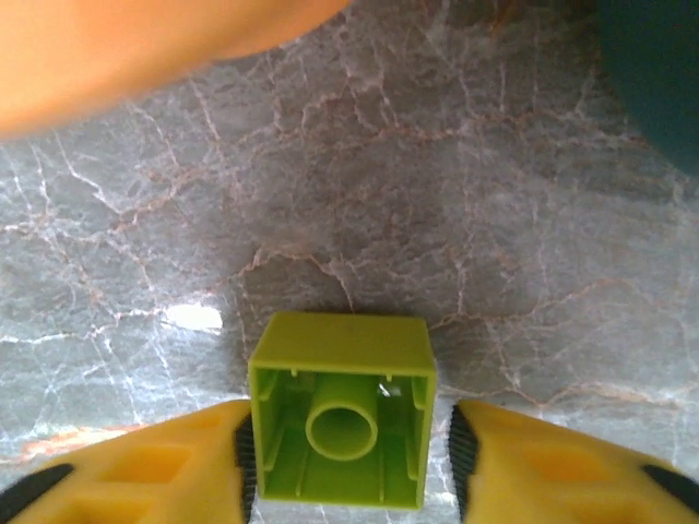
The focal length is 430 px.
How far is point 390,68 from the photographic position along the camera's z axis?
0.253ft

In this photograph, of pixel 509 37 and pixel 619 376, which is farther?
pixel 619 376

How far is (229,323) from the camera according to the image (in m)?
0.096

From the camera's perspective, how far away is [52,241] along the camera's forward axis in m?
0.092

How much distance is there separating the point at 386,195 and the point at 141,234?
0.052 m

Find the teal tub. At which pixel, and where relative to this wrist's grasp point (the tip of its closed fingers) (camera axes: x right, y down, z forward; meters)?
(660, 78), offset (0.047, -0.063, -0.029)

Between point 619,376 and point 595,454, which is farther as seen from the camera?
point 619,376

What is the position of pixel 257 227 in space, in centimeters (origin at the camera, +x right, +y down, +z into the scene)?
(-2.0, -0.6, 8.8)

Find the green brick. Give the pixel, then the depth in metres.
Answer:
[342,426], 0.084 metres

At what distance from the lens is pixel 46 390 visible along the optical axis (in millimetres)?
106

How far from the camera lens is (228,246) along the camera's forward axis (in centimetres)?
9.0

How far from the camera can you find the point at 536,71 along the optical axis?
7.6cm

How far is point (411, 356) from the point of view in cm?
7.5

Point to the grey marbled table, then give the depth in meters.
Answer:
(460, 217), 0.085 meters

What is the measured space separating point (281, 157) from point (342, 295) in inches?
1.23

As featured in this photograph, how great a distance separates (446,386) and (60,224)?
0.092m

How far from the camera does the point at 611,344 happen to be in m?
0.093

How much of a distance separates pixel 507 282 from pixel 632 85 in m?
0.041

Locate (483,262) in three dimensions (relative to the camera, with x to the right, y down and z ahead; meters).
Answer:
(0.027, 0.001, 0.088)

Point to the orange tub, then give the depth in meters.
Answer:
[131,55], 0.075 meters
